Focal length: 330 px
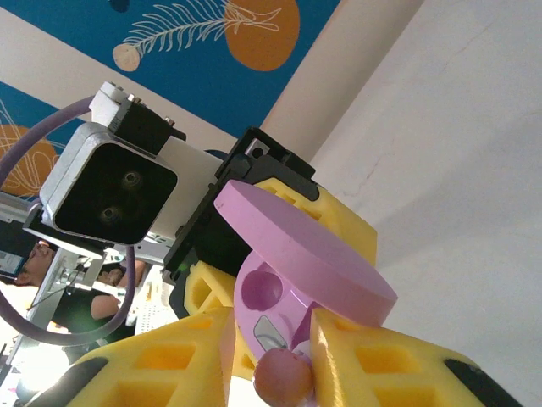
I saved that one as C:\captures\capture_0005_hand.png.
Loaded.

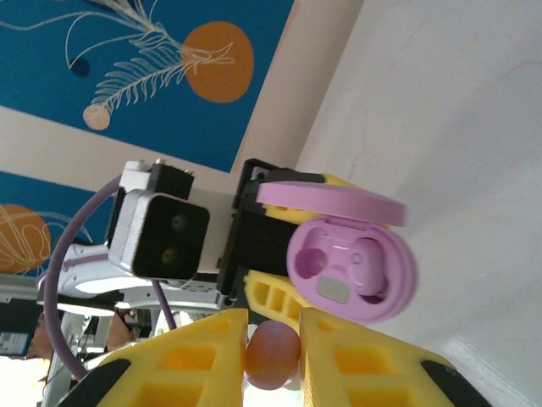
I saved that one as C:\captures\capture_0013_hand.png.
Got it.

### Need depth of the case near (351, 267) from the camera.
128mm

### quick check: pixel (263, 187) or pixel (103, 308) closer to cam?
pixel (263, 187)

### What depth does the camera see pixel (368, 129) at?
605mm

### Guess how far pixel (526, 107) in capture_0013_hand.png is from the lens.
379mm

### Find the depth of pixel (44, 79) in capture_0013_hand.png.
610mm

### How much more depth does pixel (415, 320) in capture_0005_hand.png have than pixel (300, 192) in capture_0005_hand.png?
283mm

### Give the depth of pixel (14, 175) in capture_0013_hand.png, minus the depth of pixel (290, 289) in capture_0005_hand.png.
544mm

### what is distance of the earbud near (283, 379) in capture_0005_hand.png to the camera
79mm

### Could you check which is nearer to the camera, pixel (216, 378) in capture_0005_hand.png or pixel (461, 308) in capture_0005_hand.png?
pixel (216, 378) in capture_0005_hand.png

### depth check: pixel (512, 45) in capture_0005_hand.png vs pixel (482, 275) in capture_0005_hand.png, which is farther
pixel (512, 45) in capture_0005_hand.png

